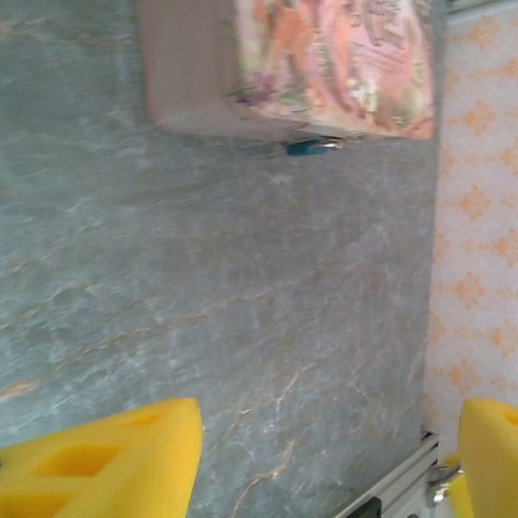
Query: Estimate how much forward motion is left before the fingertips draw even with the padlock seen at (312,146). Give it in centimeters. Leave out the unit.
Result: 26.1
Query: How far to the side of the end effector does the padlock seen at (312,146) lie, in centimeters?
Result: left: 1.4
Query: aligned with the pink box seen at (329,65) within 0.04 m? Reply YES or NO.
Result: NO
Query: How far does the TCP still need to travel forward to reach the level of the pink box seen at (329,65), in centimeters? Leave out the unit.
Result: 21.8
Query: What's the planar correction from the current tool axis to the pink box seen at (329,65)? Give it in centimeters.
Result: left: 0.1, up: 6.7
